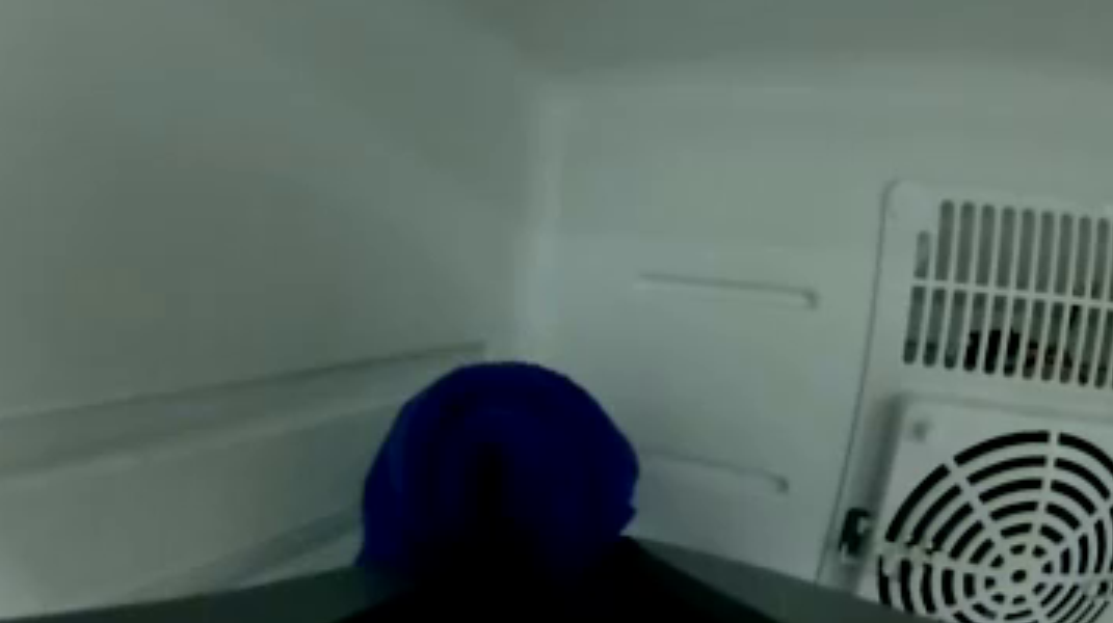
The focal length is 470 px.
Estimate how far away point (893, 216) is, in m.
0.115
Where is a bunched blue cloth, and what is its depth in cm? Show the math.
Location: (491, 450)
Opposite edges: (489, 366), (501, 562)
Size in pixels = sqrt((501 - 489)^2 + (562 - 366)^2) = 196 px
Real size ≈ 4.3 cm
Distance from the camera = focal length * real size / size in pixels = 470 * 4.3 / 196 = 10.3 cm
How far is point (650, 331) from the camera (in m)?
0.151
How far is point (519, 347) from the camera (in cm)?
17.1
